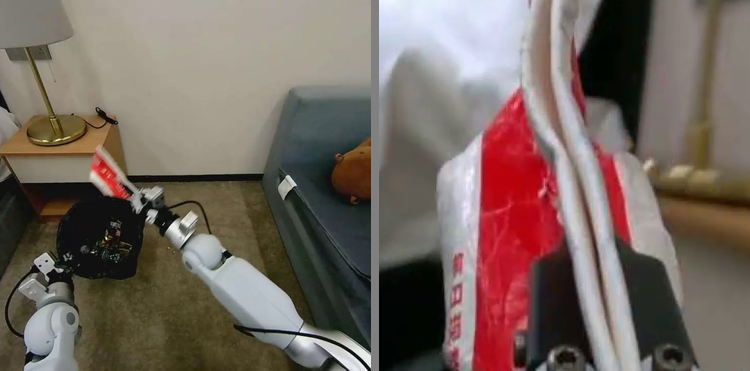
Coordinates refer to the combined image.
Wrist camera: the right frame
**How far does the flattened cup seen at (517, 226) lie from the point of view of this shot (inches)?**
6.2 in.

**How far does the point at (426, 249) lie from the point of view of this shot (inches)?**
24.2 in.

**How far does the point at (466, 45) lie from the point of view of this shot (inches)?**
32.4 in.

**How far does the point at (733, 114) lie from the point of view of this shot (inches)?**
33.3 in.

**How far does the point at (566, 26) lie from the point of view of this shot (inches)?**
6.1 in.

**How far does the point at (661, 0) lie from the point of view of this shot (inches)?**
38.3 in.

